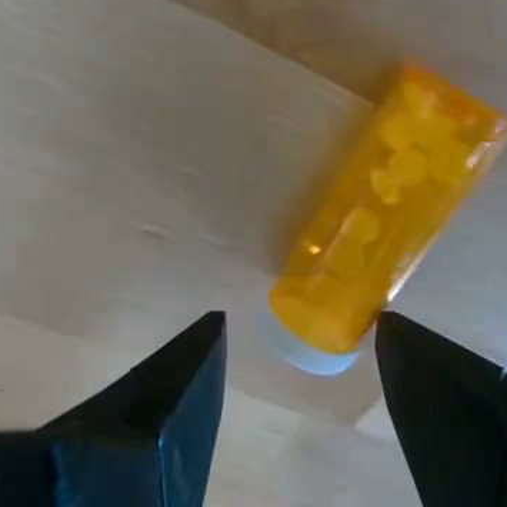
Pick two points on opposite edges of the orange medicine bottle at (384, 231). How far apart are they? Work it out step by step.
Actual span ≈ 2.7 cm
Edge pixels: (318, 191), (423, 255)
Span in pixels = √((423 - 318)² + (255 - 191)²) = 123 px
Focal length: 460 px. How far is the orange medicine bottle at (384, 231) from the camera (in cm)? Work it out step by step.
Distance = focal length · actual span / span in pixels = 460 · 2.7 / 123 = 10.1 cm
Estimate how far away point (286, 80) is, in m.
0.091
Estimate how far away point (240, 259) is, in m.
0.115
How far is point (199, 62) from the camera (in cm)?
9.0
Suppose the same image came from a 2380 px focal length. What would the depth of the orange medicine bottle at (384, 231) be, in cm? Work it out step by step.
Distance = focal length · actual span / span in pixels = 2380 · 2.7 / 123 = 52.2 cm
